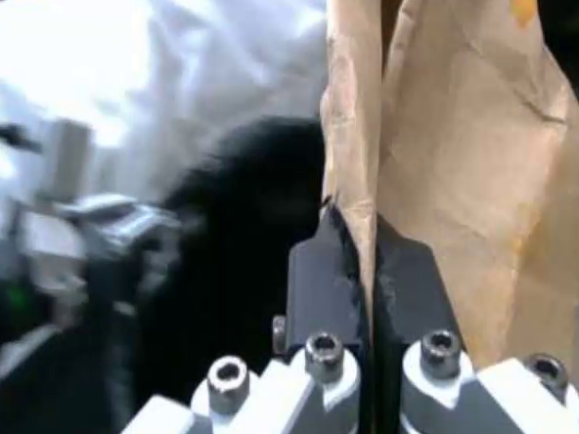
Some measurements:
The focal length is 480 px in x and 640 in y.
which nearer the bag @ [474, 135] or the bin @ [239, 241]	bag
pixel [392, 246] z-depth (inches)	4.6
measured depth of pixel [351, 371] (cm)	9.1
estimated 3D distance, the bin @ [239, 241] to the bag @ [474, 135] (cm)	48.4
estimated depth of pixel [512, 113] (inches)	6.1
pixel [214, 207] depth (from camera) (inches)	22.6
